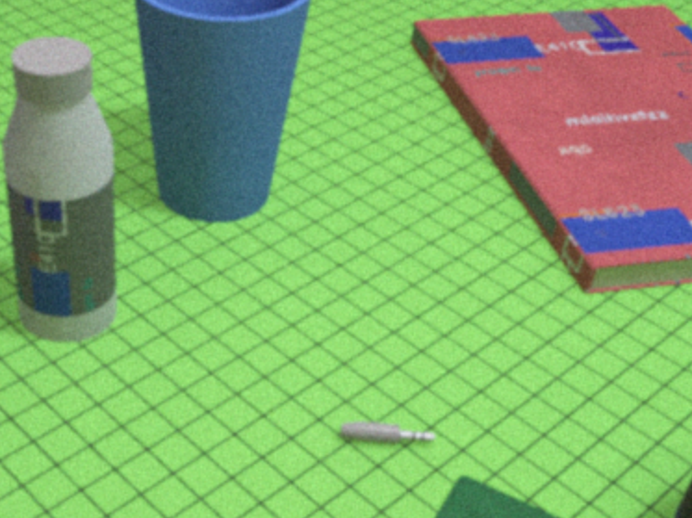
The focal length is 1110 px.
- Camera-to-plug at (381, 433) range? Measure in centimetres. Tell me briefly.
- The depth of the plug at (381, 433) is 43.8 cm.
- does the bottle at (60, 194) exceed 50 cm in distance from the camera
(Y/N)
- N
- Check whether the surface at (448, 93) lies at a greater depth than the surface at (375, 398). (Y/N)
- Y
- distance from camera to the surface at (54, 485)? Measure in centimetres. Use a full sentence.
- The z-distance from the camera to the surface at (54, 485) is 40.5 cm.
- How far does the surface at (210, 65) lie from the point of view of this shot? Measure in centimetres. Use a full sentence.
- The distance from the camera to the surface at (210, 65) is 48.2 cm.
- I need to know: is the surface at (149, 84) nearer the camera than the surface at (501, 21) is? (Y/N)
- Y
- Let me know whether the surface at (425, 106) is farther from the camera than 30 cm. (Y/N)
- Y
